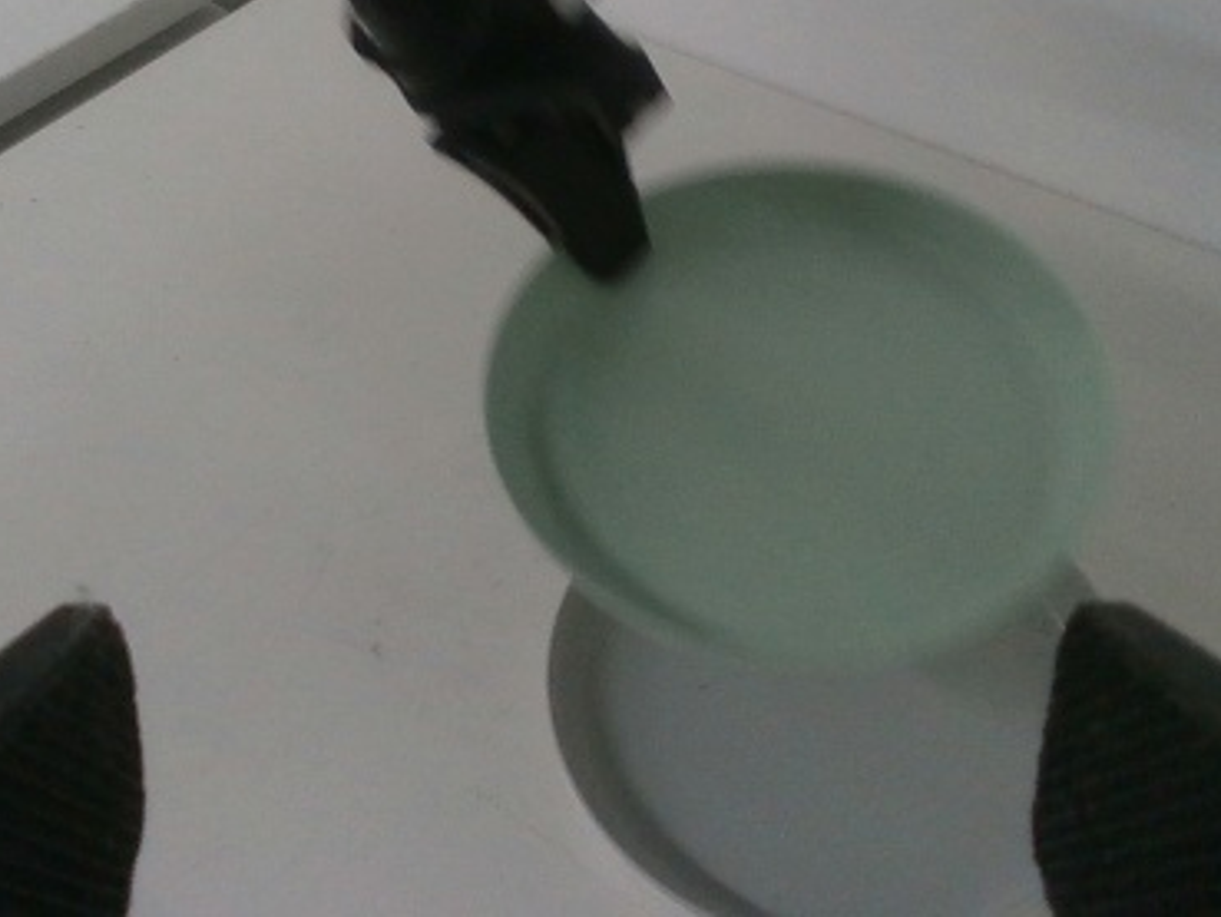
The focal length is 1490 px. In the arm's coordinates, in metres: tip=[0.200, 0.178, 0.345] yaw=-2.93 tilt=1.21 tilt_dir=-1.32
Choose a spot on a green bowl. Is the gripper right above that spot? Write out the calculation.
Green bowl: at (795, 415)
Going straight down, the gripper lands: below the image
Offset right in the image ≈ 0.055 m
Offset up in the image ≈ 0.249 m
Image right, in the arm's axes = (cos(yaw), sin(yaw)) = (cos(-2.93), sin(-2.93)) = (-0.978, -0.210)
Image up, in the arm's axes = (-sin(yaw), cos(yaw)) = (0.210, -0.978)
Move = offset right × image right + offset up × image up = 0.055 × (-0.978, -0.210) + 0.249 × (0.210, -0.978) = (-0.002, -0.255) m
New position = tip + move = (0.200, 0.178) + (-0.002, -0.255) = (0.198, -0.077) m
Length of the move = √((-0.002)² + (-0.255)²) = 0.255 m
Lined up (within 0.02 m)? 0.255 ≥ 0.02, so no
